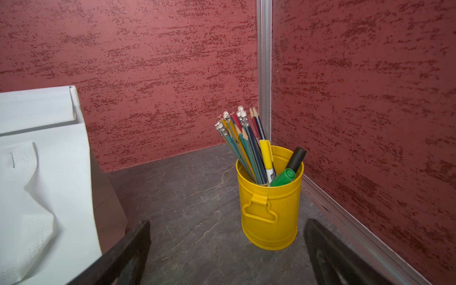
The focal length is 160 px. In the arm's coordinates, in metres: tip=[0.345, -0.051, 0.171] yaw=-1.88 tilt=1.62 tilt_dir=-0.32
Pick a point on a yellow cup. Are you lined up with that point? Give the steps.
Yellow cup: at (270, 209)
Where the gripper would land if lowered straight down: below the image
Offset right in the image ≈ 0.046 m
Offset up in the image ≈ 0.085 m
Image right, in the arm's axes = (cos(yaw), sin(yaw)) = (cos(-1.88), sin(-1.88)) = (-0.304, -0.953)
Image up, in the arm's axes = (-sin(yaw), cos(yaw)) = (0.953, -0.304)
Move = offset right · image right + offset up · image up = 0.046 · (-0.304, -0.953) + 0.085 · (0.953, -0.304) = (0.067, -0.070) m
Goal = tip + move = (0.345, -0.051) + (0.067, -0.070) = (0.412, -0.121) m
Distance to move = √(0.067² + (-0.070)²) = 0.097 m
Lined up (within 0.02 m)? 0.097 ≥ 0.02, so no
